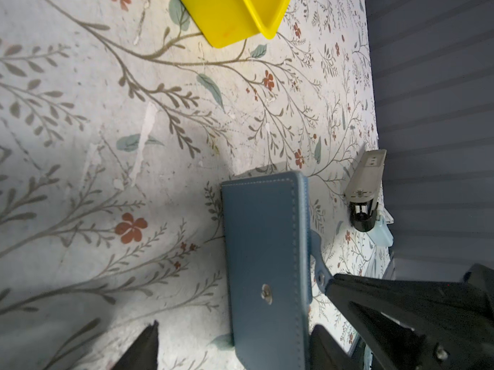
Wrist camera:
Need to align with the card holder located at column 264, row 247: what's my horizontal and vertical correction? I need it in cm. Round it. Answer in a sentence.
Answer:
Jog 2 cm to the right and 2 cm up.
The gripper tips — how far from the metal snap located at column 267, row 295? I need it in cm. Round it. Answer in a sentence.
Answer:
I'd put it at 3 cm.
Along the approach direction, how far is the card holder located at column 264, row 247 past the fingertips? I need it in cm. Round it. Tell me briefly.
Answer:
Roughly 3 cm ahead of the tips.
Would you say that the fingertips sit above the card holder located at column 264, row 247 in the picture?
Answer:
No.
